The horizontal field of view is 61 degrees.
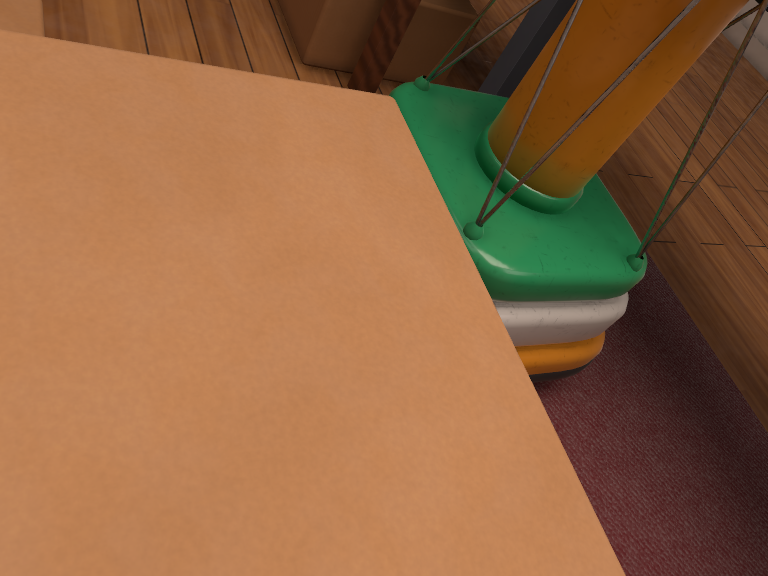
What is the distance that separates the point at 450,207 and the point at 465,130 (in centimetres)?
19.7

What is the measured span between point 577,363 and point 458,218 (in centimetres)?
37.6

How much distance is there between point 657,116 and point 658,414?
54.05 inches

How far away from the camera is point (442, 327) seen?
0.573m

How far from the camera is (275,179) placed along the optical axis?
599 millimetres

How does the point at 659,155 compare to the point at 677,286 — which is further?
the point at 659,155

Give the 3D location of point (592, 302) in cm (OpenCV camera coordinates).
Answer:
(32.5, 2.3, 100.7)

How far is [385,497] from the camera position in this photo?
0.448 meters

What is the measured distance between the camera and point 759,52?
318.6cm

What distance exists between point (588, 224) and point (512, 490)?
0.605m

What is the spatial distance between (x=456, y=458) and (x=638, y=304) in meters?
1.115

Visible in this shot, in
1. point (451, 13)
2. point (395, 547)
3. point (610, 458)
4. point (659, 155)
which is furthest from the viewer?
point (659, 155)

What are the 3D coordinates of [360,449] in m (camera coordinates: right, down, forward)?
(-0.017, 0.116, 0.463)

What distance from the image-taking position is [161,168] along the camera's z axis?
1.797 feet

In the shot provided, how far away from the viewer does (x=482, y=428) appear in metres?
0.522

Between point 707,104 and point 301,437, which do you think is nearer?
point 301,437

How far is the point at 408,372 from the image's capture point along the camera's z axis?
0.525m

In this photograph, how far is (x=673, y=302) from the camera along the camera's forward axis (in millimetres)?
1540

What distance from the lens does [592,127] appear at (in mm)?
853

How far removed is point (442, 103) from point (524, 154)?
198mm

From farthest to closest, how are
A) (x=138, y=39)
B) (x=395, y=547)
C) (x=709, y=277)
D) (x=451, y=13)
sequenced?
(x=709, y=277)
(x=451, y=13)
(x=138, y=39)
(x=395, y=547)

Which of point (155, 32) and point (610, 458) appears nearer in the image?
point (610, 458)

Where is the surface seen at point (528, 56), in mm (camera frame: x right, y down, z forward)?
(319, -510, 1423)
